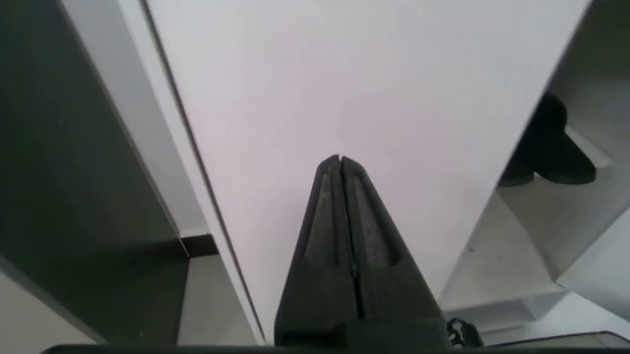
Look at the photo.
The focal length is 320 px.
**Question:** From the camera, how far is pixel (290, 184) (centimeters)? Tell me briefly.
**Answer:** Pixel (290, 184) lies at roughly 27.3 cm from the camera.

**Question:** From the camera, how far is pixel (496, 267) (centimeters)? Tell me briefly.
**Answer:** Pixel (496, 267) lies at roughly 56.6 cm from the camera.

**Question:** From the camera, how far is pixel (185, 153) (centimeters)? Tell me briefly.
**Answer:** Pixel (185, 153) lies at roughly 24.4 cm from the camera.

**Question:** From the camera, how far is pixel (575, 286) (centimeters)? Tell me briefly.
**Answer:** Pixel (575, 286) lies at roughly 51.7 cm from the camera.

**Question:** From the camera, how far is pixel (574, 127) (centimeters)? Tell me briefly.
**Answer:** Pixel (574, 127) lies at roughly 47.8 cm from the camera.

